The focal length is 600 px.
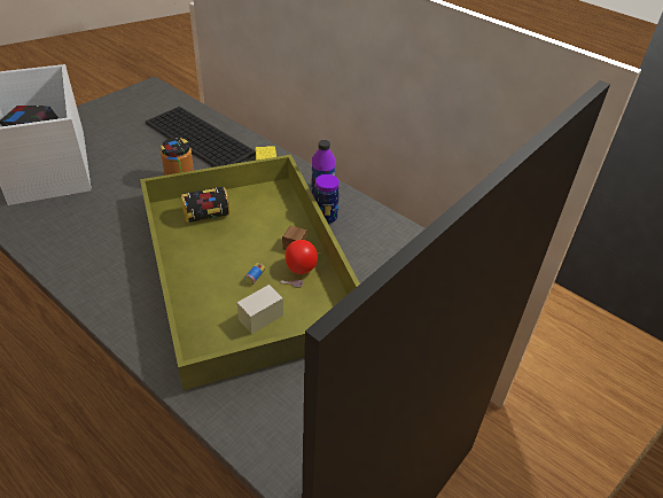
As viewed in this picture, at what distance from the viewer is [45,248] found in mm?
1445

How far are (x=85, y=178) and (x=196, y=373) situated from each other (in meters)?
0.708

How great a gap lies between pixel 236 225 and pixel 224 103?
34.79 inches

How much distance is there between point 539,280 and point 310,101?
0.899m

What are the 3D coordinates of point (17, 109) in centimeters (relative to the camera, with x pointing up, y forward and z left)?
(37.4, 161.2, 84.0)

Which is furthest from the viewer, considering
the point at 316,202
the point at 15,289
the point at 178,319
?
the point at 15,289

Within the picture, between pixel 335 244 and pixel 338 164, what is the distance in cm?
65.2

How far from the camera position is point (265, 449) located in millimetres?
1099

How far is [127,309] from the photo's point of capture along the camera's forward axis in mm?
1320

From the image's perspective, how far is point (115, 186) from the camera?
1625 mm

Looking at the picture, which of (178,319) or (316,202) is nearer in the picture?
(178,319)

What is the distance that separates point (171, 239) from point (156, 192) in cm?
15.9

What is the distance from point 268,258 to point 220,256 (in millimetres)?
115

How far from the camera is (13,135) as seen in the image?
143.4 centimetres

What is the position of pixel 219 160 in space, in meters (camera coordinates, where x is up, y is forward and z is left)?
(0.254, 1.704, 0.319)

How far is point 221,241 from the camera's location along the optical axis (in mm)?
1481

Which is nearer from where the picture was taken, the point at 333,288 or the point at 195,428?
the point at 195,428

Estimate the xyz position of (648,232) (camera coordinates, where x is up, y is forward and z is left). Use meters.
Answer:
(0.059, 2.093, -1.133)

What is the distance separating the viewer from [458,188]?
1679 millimetres

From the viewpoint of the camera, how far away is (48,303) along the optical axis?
2.319 meters

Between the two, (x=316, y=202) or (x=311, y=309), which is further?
(x=316, y=202)

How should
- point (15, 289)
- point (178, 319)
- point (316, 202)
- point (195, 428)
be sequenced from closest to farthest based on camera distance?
1. point (195, 428)
2. point (178, 319)
3. point (316, 202)
4. point (15, 289)

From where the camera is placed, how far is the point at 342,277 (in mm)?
1376
